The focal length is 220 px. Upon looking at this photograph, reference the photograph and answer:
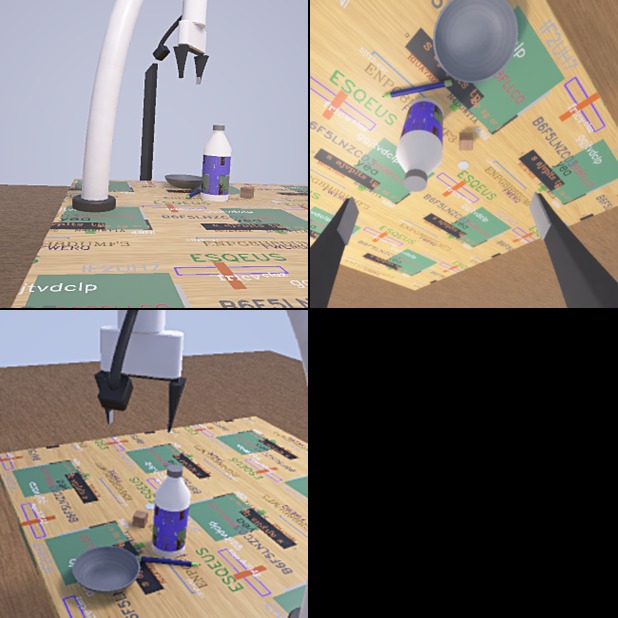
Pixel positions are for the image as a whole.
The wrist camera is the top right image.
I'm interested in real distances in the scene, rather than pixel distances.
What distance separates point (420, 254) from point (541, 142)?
1.908 ft

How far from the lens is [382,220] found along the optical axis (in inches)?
24.88

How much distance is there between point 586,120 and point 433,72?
318mm

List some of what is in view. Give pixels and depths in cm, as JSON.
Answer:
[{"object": "bottle", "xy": [421, 142], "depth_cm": 29.7}, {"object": "coin", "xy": [463, 165], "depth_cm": 51.0}, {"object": "bowl", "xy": [475, 38], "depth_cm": 34.2}, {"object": "pen", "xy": [419, 88], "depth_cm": 37.8}, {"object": "cube", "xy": [466, 141], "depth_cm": 43.6}]

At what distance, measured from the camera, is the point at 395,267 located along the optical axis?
2.724ft

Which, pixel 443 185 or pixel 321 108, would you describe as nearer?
pixel 321 108

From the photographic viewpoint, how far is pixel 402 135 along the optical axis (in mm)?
321

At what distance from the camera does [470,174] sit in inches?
21.04

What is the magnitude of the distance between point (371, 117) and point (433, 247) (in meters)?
0.519

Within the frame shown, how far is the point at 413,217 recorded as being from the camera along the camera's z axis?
24.80 inches

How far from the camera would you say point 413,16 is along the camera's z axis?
31.9 centimetres

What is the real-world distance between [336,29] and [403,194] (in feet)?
1.271

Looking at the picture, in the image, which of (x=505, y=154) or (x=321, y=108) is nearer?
(x=321, y=108)

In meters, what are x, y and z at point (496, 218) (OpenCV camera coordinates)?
(0.095, 0.192, 0.655)

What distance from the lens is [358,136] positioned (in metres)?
0.443

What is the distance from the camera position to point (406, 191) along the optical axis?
55.7 centimetres

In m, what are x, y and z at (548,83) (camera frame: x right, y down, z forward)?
(0.150, -0.126, 0.402)
